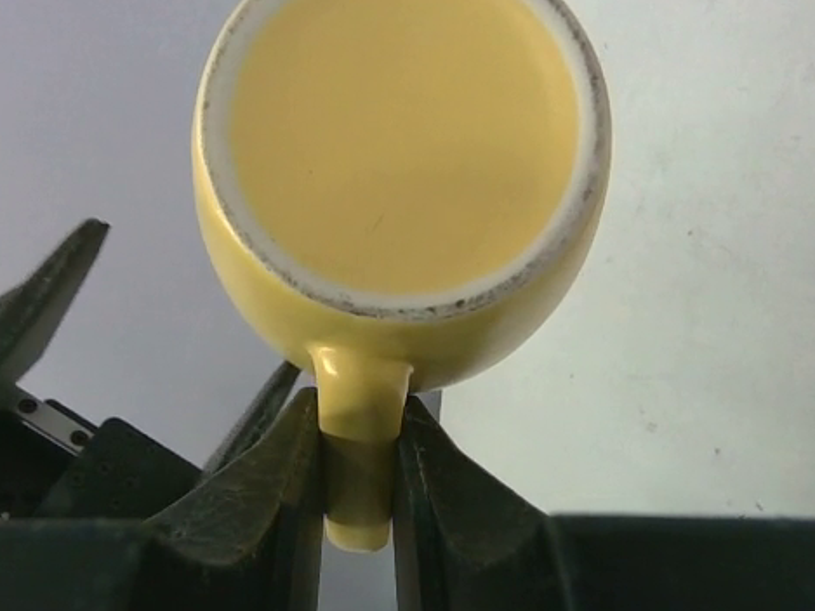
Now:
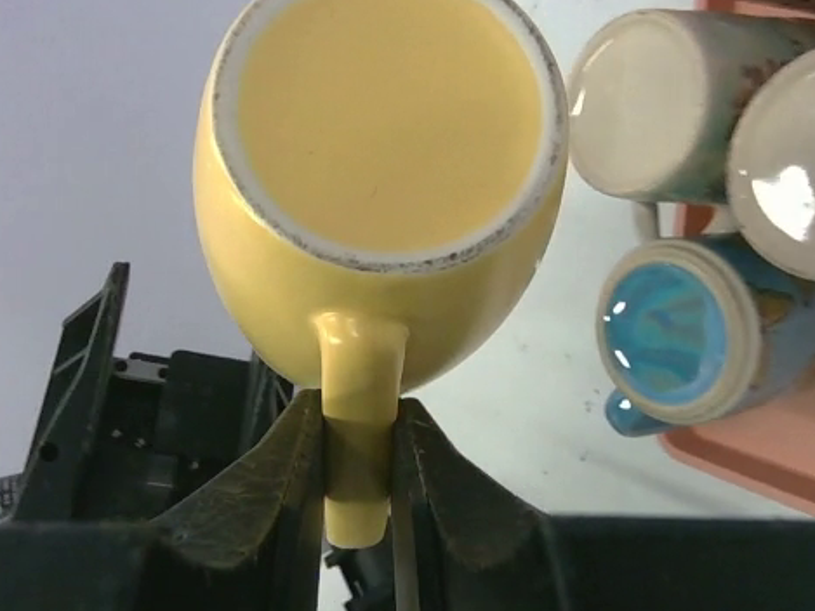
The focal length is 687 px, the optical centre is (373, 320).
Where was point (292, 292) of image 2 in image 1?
moved
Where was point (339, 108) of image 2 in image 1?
moved
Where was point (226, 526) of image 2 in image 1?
on the gripper
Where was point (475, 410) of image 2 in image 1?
[575, 487]
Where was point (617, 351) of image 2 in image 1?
out of view
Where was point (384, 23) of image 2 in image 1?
moved
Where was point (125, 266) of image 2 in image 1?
moved
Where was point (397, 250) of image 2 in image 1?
moved
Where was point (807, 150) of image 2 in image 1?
out of view
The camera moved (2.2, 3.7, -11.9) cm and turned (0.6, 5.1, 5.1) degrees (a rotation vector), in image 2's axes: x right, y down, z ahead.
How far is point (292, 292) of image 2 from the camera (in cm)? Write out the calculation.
In image 1: it moved, so can't triangulate
Depth ≈ 11.2 cm
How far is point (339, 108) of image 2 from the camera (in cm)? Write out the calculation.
In image 1: it moved, so can't triangulate
Depth ≈ 10.7 cm
